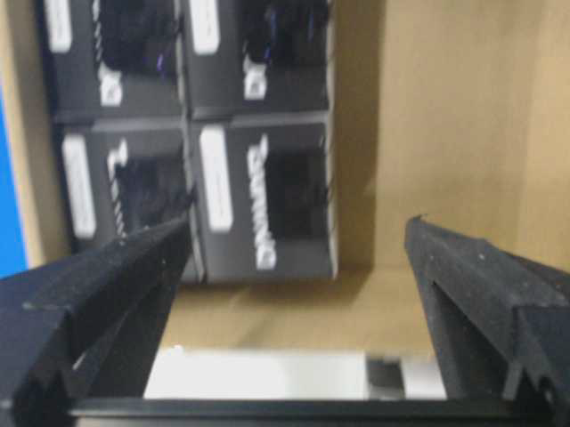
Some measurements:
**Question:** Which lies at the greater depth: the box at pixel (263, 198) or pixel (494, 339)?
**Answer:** the box at pixel (263, 198)

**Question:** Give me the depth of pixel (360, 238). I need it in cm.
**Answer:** 25.8 cm

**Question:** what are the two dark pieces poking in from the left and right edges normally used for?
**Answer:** Gripping and picking up objects

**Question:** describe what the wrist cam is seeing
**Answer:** Several black rectangular items with white markings sit in a grid on the left side of a tan surface, which is empty on the right. Two dark gripper fingers reach in from the lower left and lower right, with a dark bar along the bottom edge. There's a strip of blue at the far left, and the image is a bit blurry.

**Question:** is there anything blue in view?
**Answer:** Yes, at the left edge

